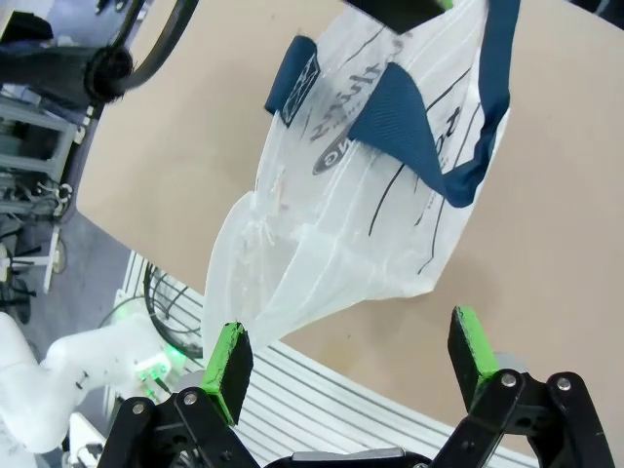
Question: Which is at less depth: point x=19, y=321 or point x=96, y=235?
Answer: point x=96, y=235

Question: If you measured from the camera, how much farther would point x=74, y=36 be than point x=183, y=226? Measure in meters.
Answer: 1.65

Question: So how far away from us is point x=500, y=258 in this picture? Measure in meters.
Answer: 0.36

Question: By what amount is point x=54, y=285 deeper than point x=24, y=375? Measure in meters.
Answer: 1.66

